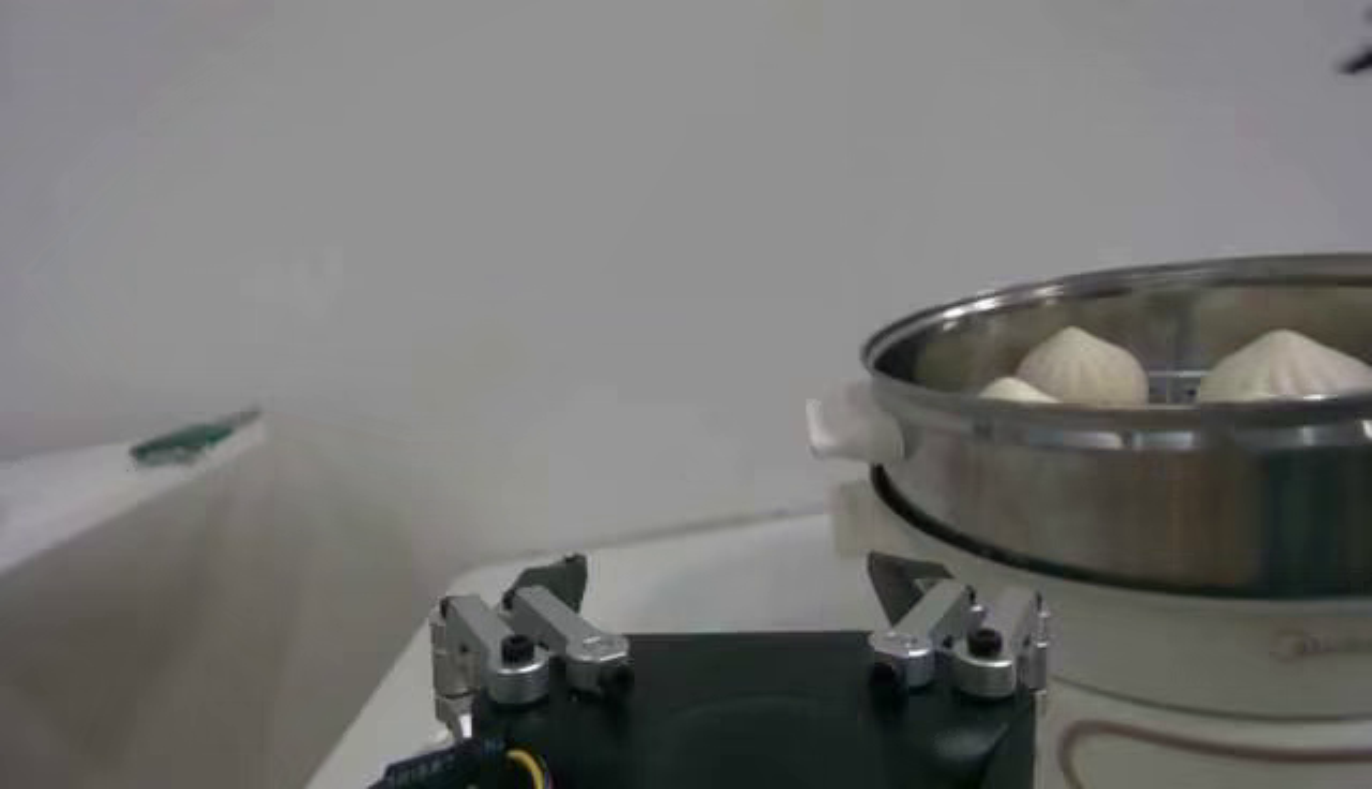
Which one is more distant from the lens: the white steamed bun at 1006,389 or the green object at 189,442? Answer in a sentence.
The green object is farther.
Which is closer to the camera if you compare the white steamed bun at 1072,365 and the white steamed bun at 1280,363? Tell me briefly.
the white steamed bun at 1280,363
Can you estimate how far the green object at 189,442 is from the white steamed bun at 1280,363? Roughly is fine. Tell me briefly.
approx 28 inches
